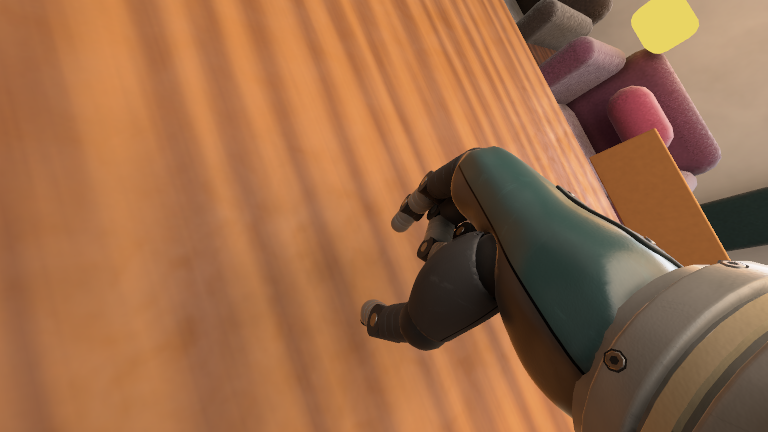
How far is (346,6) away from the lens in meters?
0.343

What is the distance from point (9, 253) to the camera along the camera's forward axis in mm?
142

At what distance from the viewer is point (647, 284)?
0.062m

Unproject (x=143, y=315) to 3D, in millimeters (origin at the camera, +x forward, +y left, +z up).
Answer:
(160, 131, -54)

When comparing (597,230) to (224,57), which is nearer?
(597,230)

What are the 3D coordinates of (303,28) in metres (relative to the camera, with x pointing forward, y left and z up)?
(0.295, 0.081, 0.188)

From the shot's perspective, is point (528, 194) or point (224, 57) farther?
point (224, 57)

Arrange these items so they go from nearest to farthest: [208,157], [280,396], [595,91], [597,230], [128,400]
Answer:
[597,230] < [128,400] < [280,396] < [208,157] < [595,91]

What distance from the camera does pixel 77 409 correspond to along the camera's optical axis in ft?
0.449

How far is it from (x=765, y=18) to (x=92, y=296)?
3.280 m

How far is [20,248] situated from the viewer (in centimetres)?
14.4

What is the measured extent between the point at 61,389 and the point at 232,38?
256mm

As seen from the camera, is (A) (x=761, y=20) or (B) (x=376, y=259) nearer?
(B) (x=376, y=259)

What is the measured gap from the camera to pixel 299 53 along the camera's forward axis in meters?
0.281

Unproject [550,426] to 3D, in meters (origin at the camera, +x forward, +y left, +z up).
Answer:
(0.293, -0.166, -0.210)

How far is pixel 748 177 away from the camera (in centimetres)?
201.9

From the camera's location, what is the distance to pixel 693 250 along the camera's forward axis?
272 mm

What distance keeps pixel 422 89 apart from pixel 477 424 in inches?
14.04

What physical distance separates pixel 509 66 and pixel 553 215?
56.0 cm

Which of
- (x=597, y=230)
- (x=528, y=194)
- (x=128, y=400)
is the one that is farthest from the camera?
(x=128, y=400)

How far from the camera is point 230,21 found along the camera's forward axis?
252 mm

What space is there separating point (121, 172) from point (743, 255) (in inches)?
132.77

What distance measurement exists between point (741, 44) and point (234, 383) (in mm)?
3219
